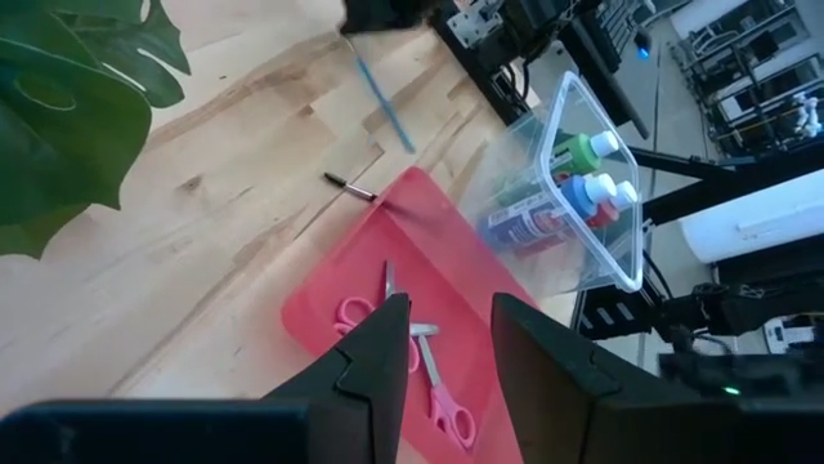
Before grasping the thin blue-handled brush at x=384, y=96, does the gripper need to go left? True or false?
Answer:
true
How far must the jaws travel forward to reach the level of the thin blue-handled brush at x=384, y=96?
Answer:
43.2 centimetres
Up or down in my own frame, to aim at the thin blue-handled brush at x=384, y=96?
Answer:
up
